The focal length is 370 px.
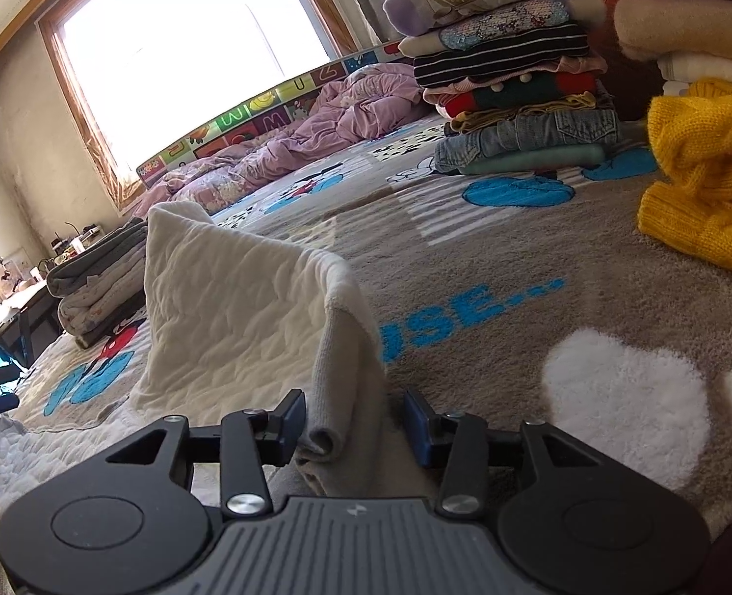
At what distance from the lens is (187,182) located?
1462 mm

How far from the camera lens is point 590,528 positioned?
0.043 meters

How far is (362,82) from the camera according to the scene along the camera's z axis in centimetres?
134.8

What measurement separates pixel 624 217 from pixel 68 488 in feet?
0.937

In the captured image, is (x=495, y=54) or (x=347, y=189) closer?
(x=495, y=54)

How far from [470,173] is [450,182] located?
2.8 centimetres

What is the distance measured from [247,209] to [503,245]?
88.4 centimetres

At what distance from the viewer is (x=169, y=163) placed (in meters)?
1.581

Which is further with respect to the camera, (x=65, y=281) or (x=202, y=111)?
(x=202, y=111)

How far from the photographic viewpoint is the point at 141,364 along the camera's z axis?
0.309 metres

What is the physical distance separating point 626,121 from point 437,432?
0.577m

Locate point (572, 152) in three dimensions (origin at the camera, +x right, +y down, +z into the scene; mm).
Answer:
(211, -148, 308)

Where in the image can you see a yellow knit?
[692,177]

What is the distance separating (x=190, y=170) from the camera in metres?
1.501

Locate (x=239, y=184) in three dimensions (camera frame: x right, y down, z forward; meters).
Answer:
(-0.503, -0.455, 1.355)

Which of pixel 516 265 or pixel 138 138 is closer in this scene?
pixel 516 265

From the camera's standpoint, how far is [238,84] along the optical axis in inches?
59.81

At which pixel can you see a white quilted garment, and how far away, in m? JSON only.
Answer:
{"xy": [231, 314], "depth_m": 0.186}

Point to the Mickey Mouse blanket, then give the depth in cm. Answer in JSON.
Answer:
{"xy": [505, 275], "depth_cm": 19.7}

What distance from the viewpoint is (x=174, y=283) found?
196 millimetres
